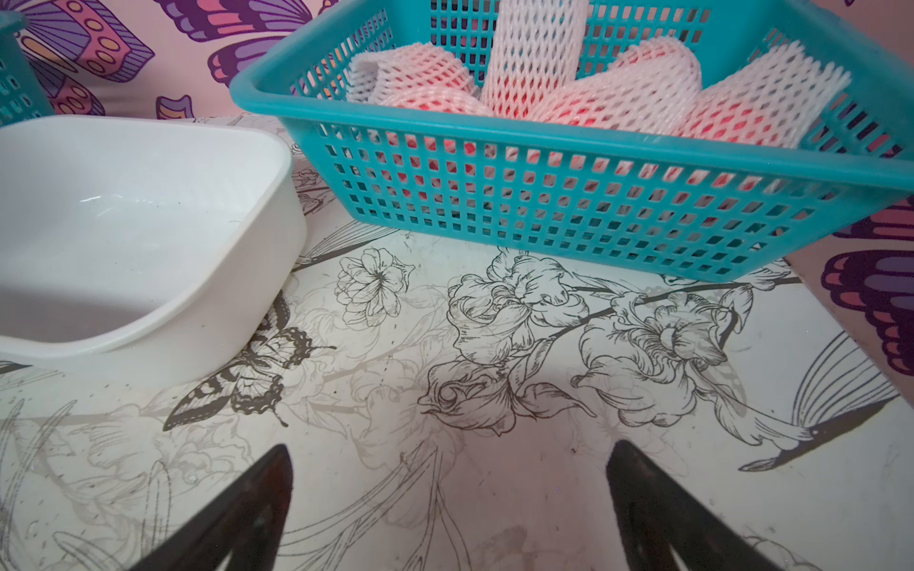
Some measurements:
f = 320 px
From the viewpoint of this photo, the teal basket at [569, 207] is 184 mm away.
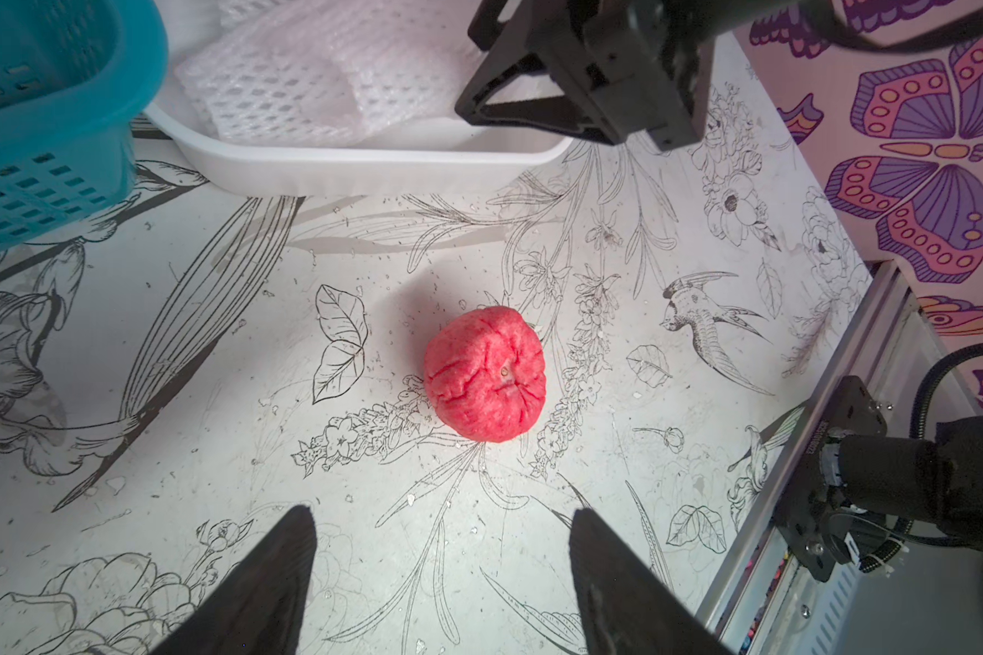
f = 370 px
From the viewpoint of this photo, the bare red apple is 185 mm away.
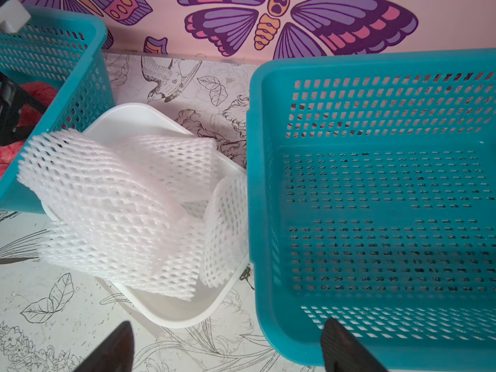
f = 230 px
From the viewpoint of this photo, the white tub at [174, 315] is 209 mm away.
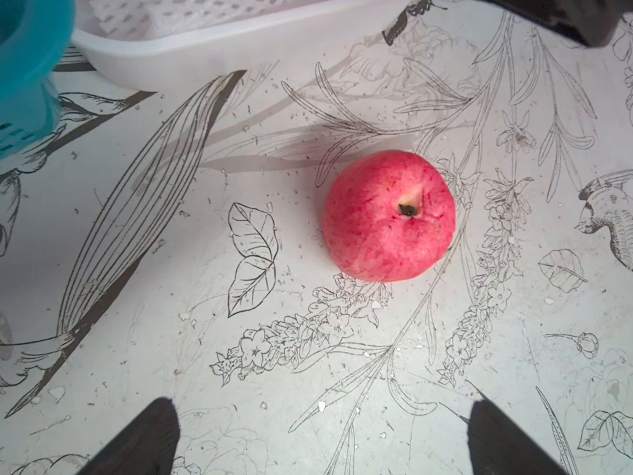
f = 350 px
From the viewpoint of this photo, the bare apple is 180 mm away.
